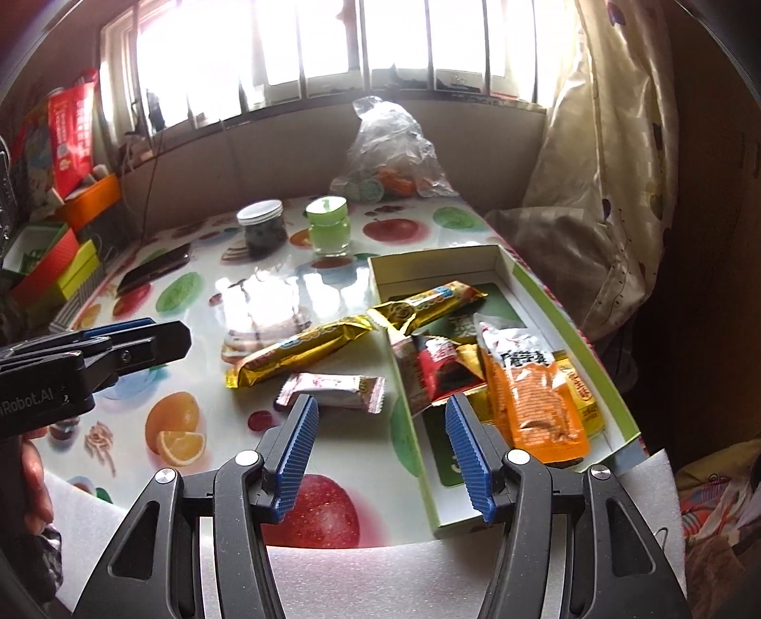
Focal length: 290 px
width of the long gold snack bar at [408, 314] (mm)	24
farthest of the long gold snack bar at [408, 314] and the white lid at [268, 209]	white lid
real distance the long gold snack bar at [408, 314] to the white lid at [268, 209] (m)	0.29
